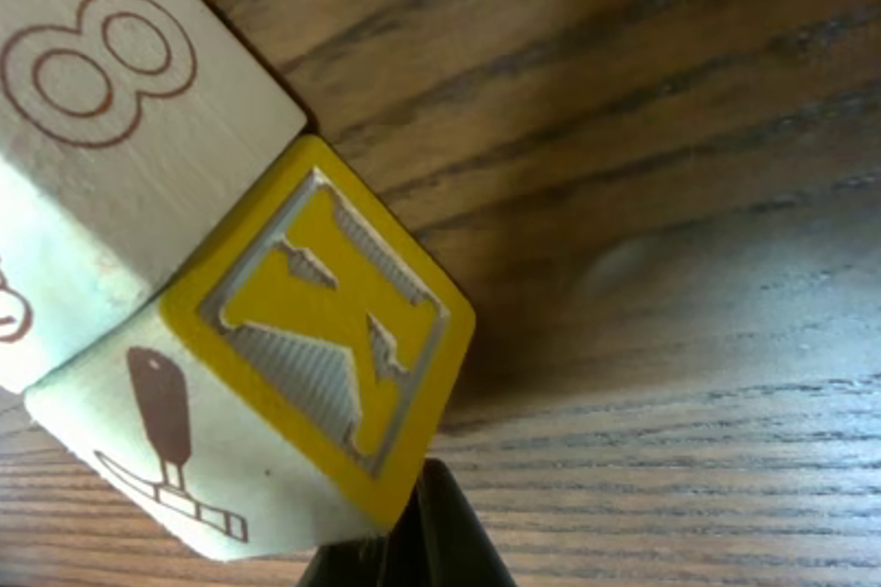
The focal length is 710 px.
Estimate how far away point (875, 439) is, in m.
0.077
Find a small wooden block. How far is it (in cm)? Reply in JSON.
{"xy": [250, 406], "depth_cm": 6.2}
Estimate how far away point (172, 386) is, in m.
0.063
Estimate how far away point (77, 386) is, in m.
0.065
